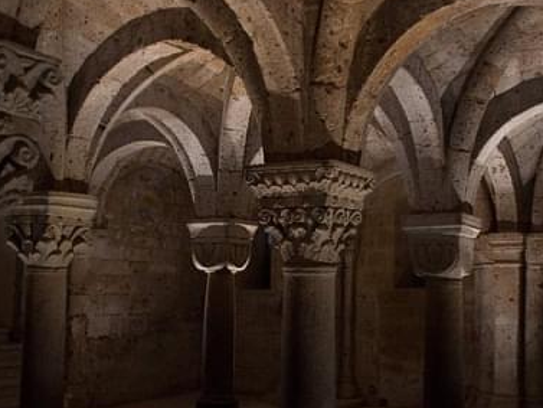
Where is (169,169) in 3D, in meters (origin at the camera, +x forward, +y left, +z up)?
(13.53, 1.78, 0.60)

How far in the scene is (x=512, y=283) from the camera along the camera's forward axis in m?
10.4

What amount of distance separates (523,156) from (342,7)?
577 cm

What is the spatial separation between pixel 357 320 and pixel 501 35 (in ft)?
21.7

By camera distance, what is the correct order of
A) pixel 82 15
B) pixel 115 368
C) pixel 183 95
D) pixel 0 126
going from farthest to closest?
pixel 115 368
pixel 183 95
pixel 82 15
pixel 0 126

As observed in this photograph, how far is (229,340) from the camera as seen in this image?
9689mm

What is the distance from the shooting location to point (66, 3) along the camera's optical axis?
658 centimetres

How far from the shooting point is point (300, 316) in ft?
17.6

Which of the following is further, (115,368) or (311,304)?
(115,368)

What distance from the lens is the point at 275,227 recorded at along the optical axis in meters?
5.52

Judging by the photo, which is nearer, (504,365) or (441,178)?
(441,178)

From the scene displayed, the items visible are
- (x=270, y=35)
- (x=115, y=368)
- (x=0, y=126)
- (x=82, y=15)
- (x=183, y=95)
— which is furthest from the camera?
(x=115, y=368)

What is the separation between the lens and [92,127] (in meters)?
7.33

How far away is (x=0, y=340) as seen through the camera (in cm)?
1186

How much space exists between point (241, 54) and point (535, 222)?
6.28m

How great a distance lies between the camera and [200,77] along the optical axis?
9.07 metres

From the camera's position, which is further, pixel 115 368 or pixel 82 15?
pixel 115 368

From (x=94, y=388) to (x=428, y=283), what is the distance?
238 inches

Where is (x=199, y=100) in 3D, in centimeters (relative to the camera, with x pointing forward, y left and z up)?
(947, 87, 126)

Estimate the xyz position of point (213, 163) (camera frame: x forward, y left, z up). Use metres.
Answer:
(9.46, 0.70, 0.49)

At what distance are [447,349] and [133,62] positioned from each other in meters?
4.20

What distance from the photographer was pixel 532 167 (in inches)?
403

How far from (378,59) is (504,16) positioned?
204 cm
